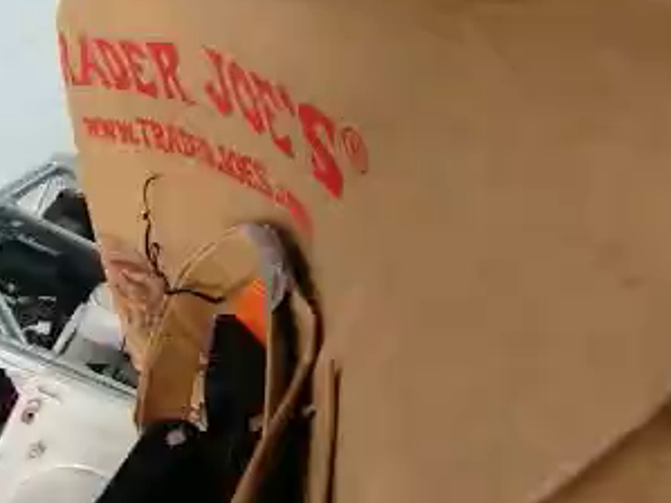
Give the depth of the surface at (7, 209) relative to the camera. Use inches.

25.9

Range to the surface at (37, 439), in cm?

49.0

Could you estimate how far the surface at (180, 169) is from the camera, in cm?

18.1

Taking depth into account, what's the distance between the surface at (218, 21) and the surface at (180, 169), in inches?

2.4

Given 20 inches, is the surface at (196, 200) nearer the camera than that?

yep

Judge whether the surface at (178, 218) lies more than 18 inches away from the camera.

nope

